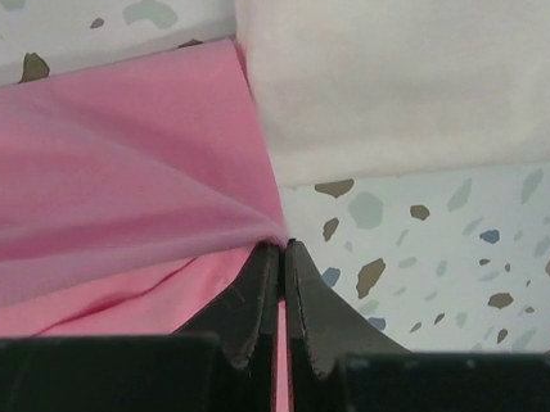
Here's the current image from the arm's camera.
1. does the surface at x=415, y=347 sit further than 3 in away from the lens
No.
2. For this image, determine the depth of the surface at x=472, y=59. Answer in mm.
Close to 187 mm.
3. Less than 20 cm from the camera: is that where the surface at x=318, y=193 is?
No.
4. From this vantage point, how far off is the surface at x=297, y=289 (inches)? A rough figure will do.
Maybe 4 in.
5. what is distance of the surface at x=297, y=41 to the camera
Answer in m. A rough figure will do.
Roughly 0.17 m.
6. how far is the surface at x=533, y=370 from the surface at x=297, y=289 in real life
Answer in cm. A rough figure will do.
It comes to 7 cm.
